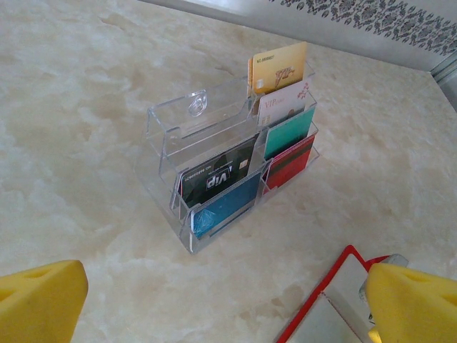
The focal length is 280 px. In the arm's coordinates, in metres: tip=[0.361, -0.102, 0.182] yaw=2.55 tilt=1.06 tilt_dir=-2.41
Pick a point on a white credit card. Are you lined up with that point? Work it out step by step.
White credit card: at (281, 103)
Going straight down, the gripper lands at: (141, 316)
Gap right in the image: about 0.096 m
Gap up in the image: about 0.192 m
Image right, in the arm's axes = (cos(yaw), sin(yaw)) = (cos(2.55), sin(2.55)) = (-0.830, 0.558)
Image up, in the arm's axes = (-sin(yaw), cos(yaw)) = (-0.558, -0.830)
Move = gap right * image right + gap up * image up = 0.096 * (-0.830, 0.558) + 0.192 * (-0.558, -0.830) = (-0.187, -0.106) m
Target = tip + move = (0.361, -0.102) + (-0.187, -0.106) = (0.174, -0.208) m
Distance to move = sqrt((-0.187)^2 + (-0.106)^2) = 0.215 m
Lined up (within 0.02 m)? 0.215 >= 0.02, so no
